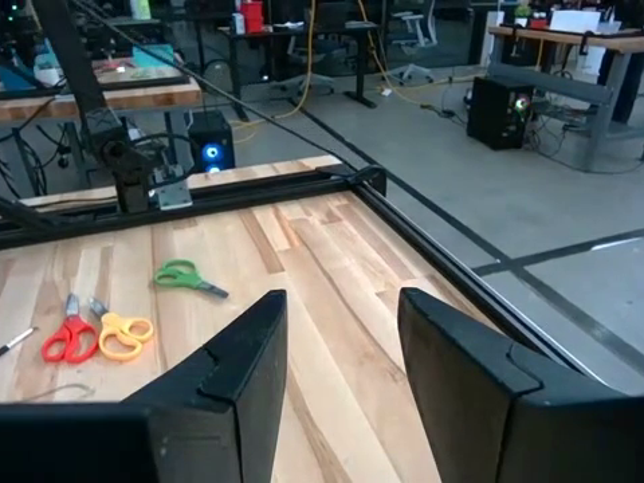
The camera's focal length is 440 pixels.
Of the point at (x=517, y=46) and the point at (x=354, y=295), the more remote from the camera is the point at (x=517, y=46).
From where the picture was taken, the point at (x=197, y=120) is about 2.56 meters away.
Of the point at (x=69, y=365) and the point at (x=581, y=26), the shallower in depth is the point at (x=69, y=365).
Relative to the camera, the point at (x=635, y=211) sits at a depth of 2.61 meters.
